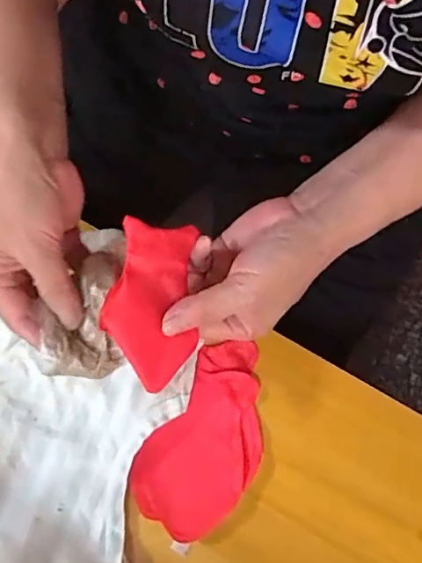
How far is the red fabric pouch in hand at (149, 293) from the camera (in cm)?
34.0
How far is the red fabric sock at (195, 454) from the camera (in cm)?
40.0
